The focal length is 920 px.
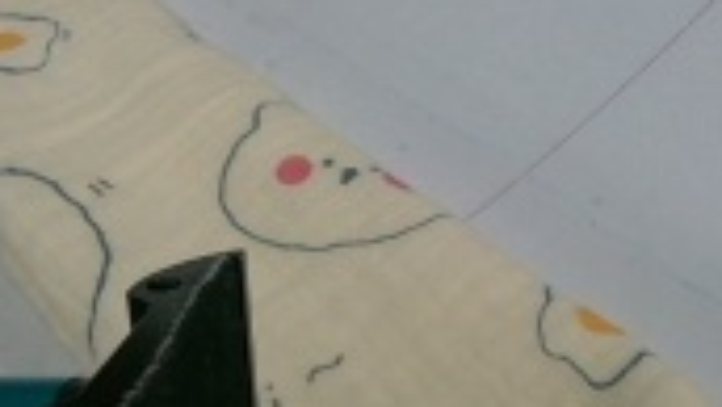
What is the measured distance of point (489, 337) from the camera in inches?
6.20

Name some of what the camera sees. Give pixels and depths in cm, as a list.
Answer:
- cloth [270,232]: 18.3 cm

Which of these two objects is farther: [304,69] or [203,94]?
[304,69]

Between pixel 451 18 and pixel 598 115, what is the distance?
0.171ft

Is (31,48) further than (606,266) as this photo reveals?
Yes

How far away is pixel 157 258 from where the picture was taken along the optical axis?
18.4cm

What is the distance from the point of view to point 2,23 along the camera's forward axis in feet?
0.813

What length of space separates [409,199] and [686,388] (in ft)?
0.217

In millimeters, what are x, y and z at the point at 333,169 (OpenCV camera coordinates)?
(-5, -7, 190)

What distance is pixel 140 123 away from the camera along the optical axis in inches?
8.26

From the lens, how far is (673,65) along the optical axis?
0.687ft

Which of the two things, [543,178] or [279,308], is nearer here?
[279,308]

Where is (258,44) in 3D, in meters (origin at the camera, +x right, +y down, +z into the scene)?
(-0.027, -0.042, 0.253)

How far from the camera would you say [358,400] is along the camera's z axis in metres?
0.154

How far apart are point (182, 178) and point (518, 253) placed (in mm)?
72

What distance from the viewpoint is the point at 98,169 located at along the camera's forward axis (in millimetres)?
202

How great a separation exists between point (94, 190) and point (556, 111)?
103mm

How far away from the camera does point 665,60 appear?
21.1cm
